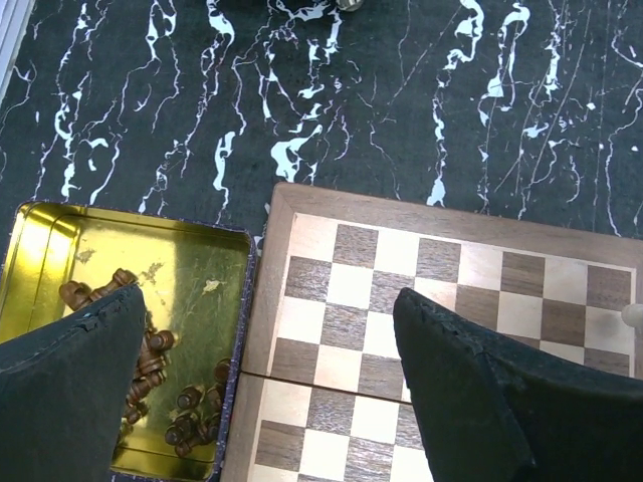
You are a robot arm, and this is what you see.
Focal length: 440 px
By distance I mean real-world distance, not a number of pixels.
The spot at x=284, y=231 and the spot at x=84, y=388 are 232 mm apart.
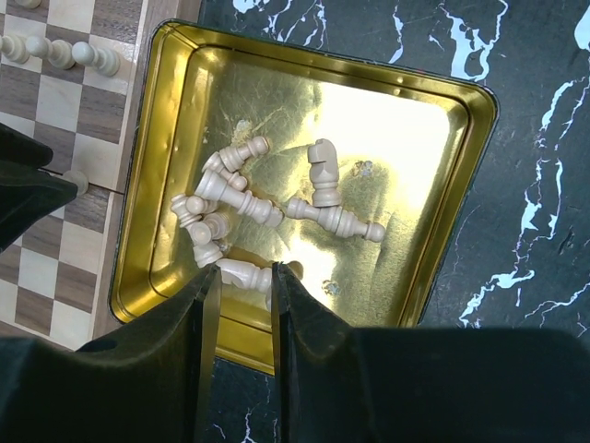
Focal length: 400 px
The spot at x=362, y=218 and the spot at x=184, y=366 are 175 mm apart.
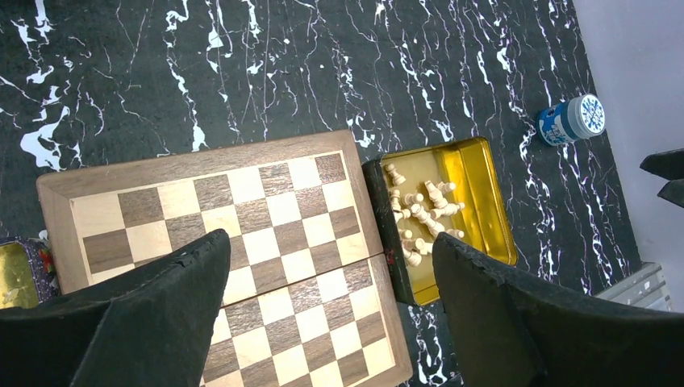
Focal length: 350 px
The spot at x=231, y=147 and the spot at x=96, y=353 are 285 mm apart.
